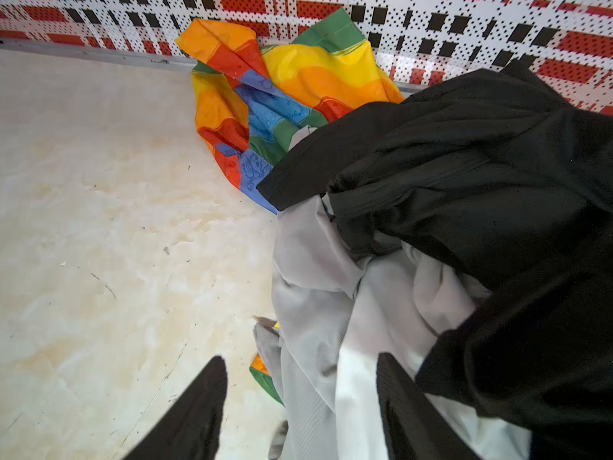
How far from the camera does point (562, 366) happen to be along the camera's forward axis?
0.337ft

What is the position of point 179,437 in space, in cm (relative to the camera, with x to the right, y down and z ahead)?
(-3.0, 4.6, 6.1)

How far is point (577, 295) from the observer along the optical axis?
0.380 ft

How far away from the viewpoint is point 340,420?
192 mm

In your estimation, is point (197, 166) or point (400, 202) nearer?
point (400, 202)

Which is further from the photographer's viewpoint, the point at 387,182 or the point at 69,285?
the point at 69,285

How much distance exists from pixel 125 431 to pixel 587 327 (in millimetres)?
363

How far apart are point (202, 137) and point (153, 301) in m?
0.208

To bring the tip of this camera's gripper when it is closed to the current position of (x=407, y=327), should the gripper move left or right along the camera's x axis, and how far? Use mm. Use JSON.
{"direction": "right", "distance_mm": 70}

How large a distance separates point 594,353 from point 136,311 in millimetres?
363

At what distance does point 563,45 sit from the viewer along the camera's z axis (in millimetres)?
341

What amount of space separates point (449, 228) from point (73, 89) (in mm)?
572

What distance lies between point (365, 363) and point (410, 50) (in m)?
0.426

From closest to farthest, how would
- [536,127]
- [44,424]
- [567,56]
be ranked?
[536,127] → [44,424] → [567,56]

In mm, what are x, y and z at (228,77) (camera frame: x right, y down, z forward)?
(-120, -220, 391)

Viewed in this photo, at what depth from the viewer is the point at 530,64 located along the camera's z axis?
37.1cm

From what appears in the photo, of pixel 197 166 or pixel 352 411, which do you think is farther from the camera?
pixel 197 166

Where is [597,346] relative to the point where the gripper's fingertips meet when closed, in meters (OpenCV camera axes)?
(0.114, -0.007, 0.005)

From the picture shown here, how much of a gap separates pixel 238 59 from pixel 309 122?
14.7 cm

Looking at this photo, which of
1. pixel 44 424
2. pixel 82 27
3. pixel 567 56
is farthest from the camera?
pixel 82 27

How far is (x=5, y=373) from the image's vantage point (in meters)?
0.276

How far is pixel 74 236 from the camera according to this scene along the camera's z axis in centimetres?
32.7

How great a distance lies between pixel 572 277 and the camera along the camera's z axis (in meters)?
0.122

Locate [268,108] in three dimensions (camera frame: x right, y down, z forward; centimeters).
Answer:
(-5.4, -16.2, 36.2)

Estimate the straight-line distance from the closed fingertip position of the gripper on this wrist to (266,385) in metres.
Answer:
0.196

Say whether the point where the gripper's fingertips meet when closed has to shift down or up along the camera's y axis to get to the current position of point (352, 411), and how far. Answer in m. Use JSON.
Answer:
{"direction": "down", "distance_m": 0.070}

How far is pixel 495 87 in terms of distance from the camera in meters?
0.230
